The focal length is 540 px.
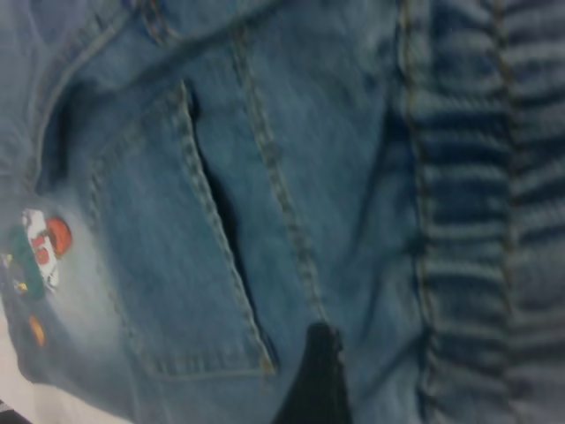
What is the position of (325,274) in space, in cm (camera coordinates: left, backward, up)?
(-1.6, -17.7, -1.9)

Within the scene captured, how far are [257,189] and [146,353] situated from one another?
15.5 cm

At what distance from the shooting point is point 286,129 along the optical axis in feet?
0.56

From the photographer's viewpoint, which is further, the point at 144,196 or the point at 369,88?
the point at 144,196

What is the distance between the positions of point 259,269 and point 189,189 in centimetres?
4.8

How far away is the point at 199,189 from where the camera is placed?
21.7cm

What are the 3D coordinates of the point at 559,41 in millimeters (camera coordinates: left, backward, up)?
(-58, -111, 36)

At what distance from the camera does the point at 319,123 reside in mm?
161

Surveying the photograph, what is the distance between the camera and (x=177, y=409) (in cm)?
28.8

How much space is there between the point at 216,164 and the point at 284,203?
37mm

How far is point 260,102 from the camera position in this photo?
0.580 feet

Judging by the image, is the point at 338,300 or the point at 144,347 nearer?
the point at 338,300

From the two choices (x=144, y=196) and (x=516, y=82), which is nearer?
(x=516, y=82)

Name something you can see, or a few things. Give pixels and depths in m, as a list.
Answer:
- gathered waistband (493,222): 0.130 m

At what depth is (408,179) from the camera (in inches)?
5.65

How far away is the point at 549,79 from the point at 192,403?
226 millimetres

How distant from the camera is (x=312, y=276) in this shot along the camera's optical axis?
0.596 feet

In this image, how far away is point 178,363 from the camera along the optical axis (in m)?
0.28
